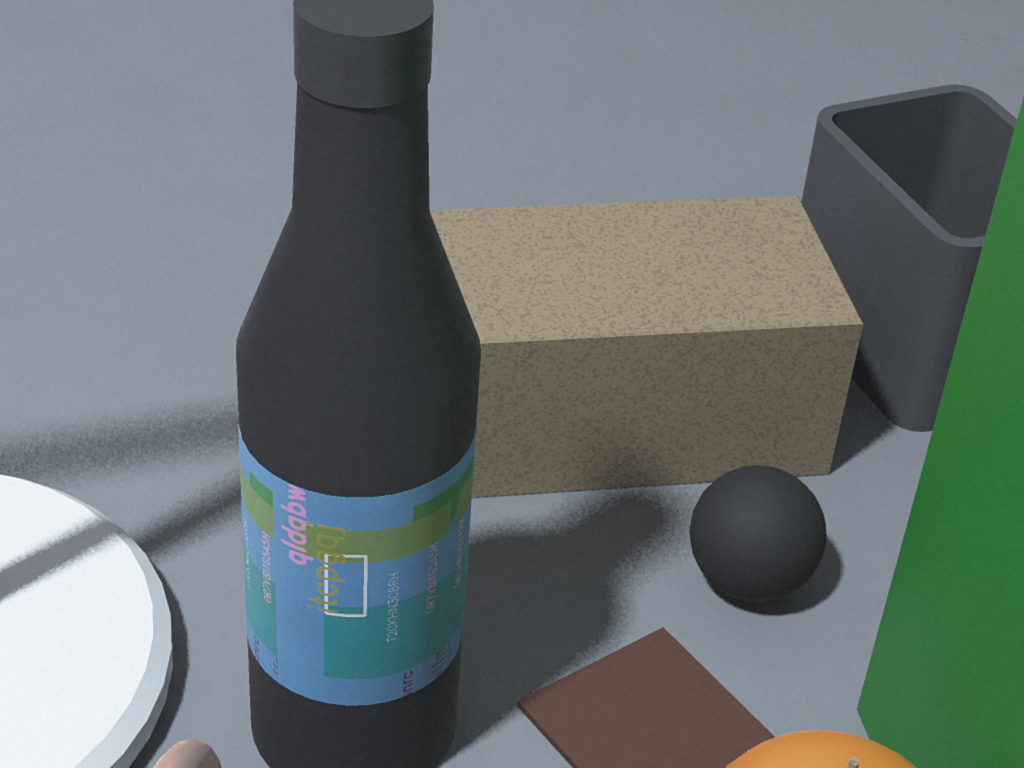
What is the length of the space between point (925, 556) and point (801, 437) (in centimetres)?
13.2

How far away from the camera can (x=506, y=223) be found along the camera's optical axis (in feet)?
2.044

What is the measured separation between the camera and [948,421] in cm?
47.2

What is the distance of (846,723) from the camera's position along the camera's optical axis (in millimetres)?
547

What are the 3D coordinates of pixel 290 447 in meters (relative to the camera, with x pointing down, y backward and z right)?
(0.015, -0.436, -0.053)

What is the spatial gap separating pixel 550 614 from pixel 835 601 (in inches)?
3.63

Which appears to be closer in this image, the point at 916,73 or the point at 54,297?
the point at 54,297

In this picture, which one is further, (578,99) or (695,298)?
(578,99)

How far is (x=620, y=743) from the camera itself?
0.532 m

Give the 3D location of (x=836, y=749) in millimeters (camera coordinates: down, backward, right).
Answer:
(91, -457, 81)

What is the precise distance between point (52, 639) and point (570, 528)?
0.564 feet

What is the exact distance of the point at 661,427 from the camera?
1.991 ft

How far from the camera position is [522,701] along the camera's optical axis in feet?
1.778

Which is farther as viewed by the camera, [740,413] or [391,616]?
[740,413]

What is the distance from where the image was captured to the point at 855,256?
0.657m

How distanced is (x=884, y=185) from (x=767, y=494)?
0.134 metres

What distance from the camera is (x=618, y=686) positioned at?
0.549 m

